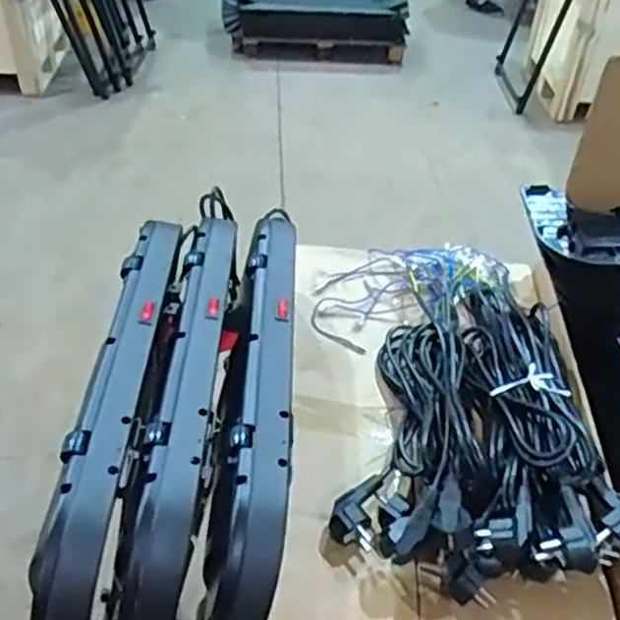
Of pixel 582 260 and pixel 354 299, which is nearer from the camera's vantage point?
pixel 582 260

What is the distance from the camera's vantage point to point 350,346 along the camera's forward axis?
0.87m

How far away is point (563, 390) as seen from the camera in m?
0.71

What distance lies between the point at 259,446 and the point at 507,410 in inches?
10.84

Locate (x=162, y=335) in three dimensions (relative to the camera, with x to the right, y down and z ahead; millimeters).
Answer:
(-140, 25, 682)

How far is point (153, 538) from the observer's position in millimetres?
543

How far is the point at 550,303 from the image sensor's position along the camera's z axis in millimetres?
886

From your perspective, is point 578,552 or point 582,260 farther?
point 582,260

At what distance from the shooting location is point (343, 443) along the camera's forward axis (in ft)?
2.43

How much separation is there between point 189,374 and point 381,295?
0.36 metres

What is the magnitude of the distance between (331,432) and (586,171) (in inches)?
18.59

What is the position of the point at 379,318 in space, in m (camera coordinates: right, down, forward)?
(0.087, 0.011, 0.896)

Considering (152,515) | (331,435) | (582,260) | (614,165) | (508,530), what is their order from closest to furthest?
(152,515) → (508,530) → (331,435) → (582,260) → (614,165)

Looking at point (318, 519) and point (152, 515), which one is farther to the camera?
point (318, 519)

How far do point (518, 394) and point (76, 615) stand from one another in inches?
17.71

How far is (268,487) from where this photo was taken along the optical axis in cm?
56.1

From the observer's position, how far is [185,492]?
557 millimetres

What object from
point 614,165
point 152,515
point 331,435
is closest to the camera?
point 152,515

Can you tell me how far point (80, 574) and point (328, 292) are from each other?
47.8cm

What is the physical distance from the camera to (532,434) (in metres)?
0.69

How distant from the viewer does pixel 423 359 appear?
82.5 centimetres

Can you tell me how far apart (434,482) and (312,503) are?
0.388 feet

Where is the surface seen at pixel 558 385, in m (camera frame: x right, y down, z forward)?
(0.250, 0.076, 0.715)
